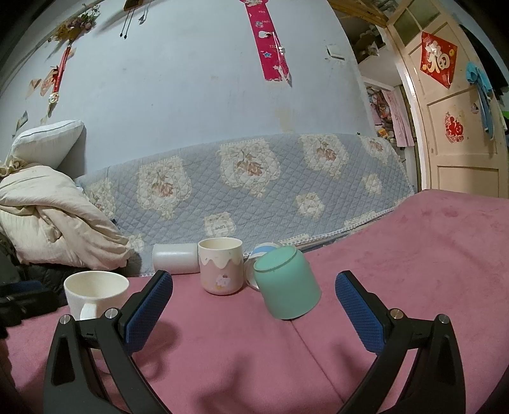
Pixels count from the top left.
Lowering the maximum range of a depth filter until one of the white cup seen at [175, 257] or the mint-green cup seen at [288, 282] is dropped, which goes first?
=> the white cup
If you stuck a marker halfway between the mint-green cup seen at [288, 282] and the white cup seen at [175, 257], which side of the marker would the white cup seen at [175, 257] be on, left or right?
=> left
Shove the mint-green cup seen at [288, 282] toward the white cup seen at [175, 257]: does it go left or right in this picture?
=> left
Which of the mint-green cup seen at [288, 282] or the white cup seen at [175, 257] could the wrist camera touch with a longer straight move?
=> the white cup
